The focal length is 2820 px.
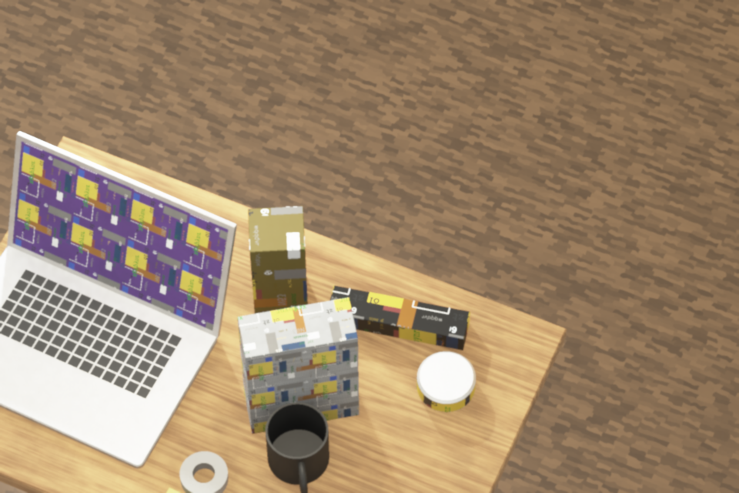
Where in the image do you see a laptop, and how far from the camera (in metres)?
[105,301], 4.152 metres

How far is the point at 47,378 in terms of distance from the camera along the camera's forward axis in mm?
4088

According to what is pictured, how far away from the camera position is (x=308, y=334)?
3.871m

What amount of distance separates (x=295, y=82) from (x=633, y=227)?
2.352ft

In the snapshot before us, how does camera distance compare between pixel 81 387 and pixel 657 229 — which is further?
pixel 657 229

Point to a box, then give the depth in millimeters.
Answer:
[300, 360], 3892 millimeters

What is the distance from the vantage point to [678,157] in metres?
5.359

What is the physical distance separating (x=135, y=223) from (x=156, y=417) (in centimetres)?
28.1

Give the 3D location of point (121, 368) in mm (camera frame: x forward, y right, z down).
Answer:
(4095, -361, 177)

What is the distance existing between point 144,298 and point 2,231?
1.201 m

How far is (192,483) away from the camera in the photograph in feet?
13.104

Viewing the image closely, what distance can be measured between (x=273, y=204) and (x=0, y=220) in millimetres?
514

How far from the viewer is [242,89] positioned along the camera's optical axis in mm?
5440

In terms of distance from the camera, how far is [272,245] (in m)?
3.982

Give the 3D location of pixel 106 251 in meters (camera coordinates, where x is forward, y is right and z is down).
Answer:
(4.117, -0.384, 0.007)

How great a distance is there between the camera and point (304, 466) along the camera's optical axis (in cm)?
394.7

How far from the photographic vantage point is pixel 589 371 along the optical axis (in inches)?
201.85

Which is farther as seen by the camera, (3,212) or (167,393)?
(3,212)

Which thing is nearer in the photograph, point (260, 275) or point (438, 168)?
point (260, 275)
